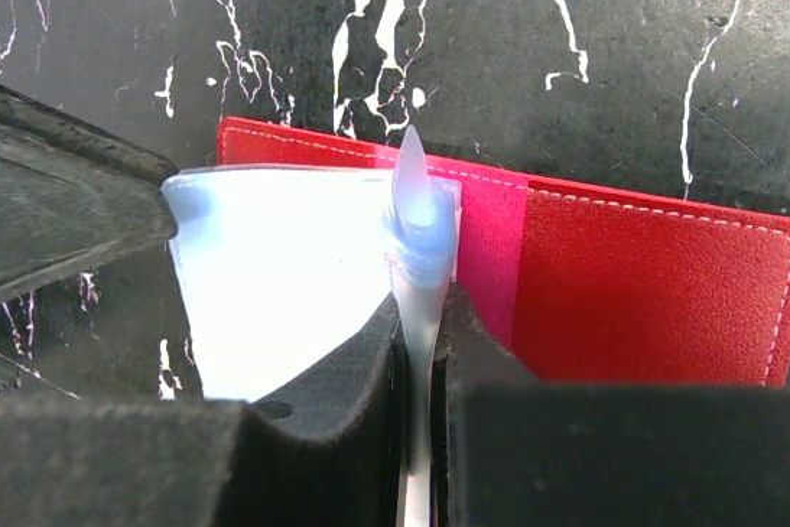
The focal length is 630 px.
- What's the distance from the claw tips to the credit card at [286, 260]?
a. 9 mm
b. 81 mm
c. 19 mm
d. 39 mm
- d
